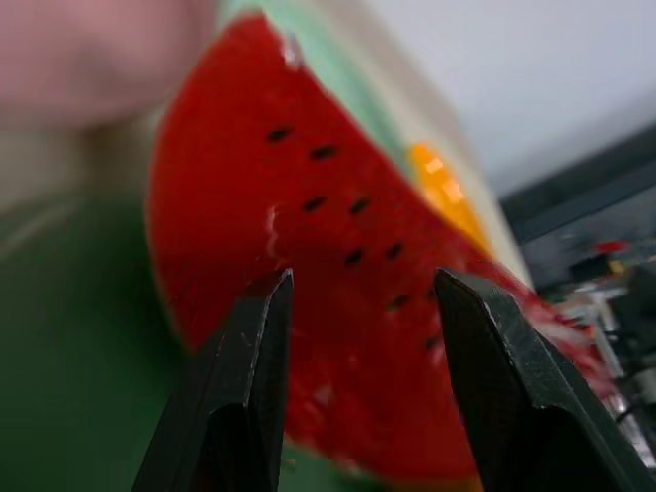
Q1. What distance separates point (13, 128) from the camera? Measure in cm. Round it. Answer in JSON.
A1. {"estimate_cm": 13}

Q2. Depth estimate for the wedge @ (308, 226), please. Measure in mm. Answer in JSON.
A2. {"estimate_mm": 122}

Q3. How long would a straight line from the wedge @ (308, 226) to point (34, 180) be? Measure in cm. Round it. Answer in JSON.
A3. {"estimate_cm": 8}

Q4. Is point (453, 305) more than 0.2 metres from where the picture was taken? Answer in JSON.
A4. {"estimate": false}

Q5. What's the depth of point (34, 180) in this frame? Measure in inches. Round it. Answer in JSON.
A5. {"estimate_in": 5}

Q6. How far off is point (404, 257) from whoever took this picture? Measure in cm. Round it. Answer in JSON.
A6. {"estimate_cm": 13}

